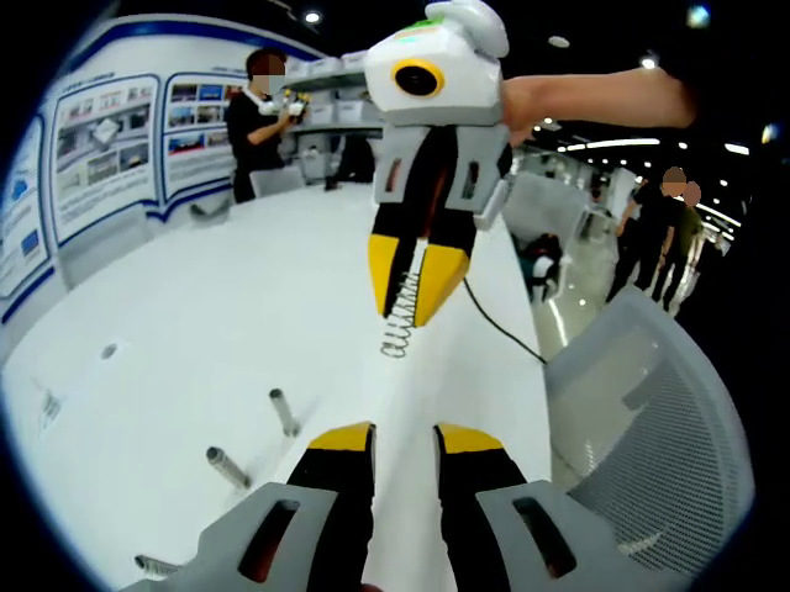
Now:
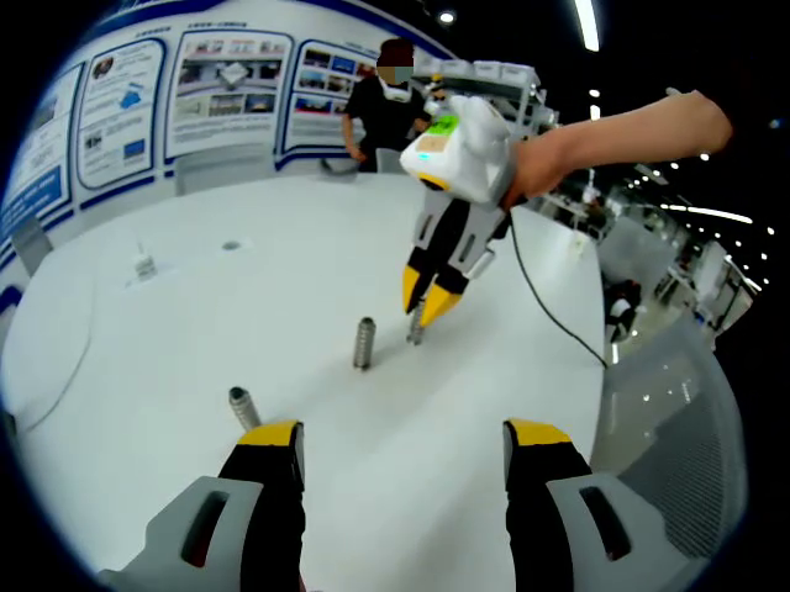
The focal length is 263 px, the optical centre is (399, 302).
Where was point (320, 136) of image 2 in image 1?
[197, 174]
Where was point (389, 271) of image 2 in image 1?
[257, 335]
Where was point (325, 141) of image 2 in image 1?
[203, 178]
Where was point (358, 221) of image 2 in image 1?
[226, 272]
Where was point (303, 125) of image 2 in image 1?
[179, 167]
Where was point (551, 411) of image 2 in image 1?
hidden
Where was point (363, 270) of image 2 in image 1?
[229, 344]
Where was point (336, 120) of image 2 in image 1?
[211, 152]
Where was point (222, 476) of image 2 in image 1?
on the gripper
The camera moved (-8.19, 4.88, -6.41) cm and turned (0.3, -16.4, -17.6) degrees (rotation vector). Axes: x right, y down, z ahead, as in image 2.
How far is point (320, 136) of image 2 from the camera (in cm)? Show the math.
In image 1: (197, 174)
Lens distortion: too large to triangulate
Depth ≈ 196.1 cm
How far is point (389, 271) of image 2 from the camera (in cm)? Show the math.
In image 1: (257, 335)
Lens distortion: too large to triangulate
Depth ≈ 41.1 cm
